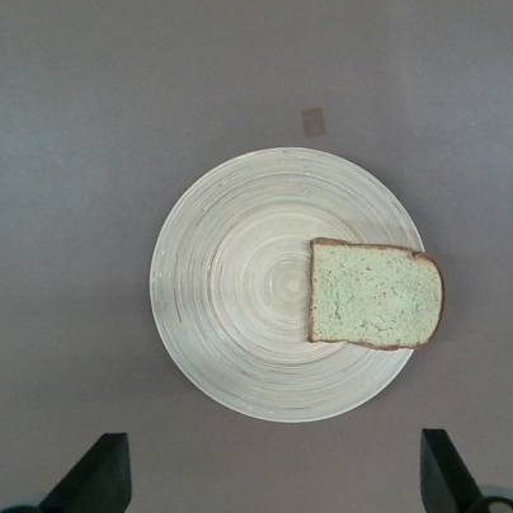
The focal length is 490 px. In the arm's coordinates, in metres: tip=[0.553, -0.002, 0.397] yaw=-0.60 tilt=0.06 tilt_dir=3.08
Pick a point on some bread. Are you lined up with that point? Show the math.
Bread: pixel (375, 293)
Where the gripper would land: (318, 269)
Offset right in the image ≈ 0.060 m
Offset up in the image ≈ -0.024 m
Image right, in the arm's axes = (cos(yaw), sin(yaw)) = (cos(-0.60), sin(-0.60)) = (0.825, -0.565)
Image up, in the arm's axes = (-sin(yaw), cos(yaw)) = (0.565, 0.825)
Move = offset right · image right + offset up · image up = 0.060 · (0.825, -0.565) + (-0.024) · (0.565, 0.825) = (0.036, -0.054) m
Goal = tip + move = (0.553, -0.002) + (0.036, -0.054) = (0.589, -0.056) m
Distance to move = √(0.036² + (-0.054)²) = 0.065 m
Lined up (within 0.02 m)? 0.065 ≥ 0.02, so no
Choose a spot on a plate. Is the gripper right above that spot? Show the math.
Plate: pixel (243, 299)
Where the gripper would land: (318, 269)
Offset right in the image ≈ -0.086 m
Offset up in the image ≈ -0.035 m
Image right, in the arm's axes = (cos(yaw), sin(yaw)) = (cos(-0.60), sin(-0.60)) = (0.825, -0.565)
Image up, in the arm's axes = (-sin(yaw), cos(yaw)) = (0.565, 0.825)
Move = offset right · image right + offset up · image up = -0.086 · (0.825, -0.565) + (-0.035) · (0.565, 0.825) = (-0.091, 0.020) m
Goal = tip + move = (0.553, -0.002) + (-0.091, 0.020) = (0.462, 0.018) m
Distance to move = √((-0.091)² + 0.020²) = 0.093 m
Lined up (within 0.02 m)? 0.093 ≥ 0.02, so no
